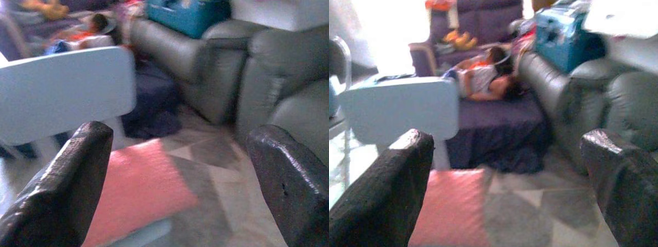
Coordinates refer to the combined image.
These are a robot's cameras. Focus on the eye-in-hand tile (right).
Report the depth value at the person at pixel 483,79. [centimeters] I'd say 136.4 cm.
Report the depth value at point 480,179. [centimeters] I'd say 67.5 cm.
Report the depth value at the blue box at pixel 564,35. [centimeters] I'd say 99.2 cm.
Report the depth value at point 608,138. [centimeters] I'd say 8.6 cm.
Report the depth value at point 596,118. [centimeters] I'd say 82.8 cm.
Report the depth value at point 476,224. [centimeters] I'd say 55.8 cm.
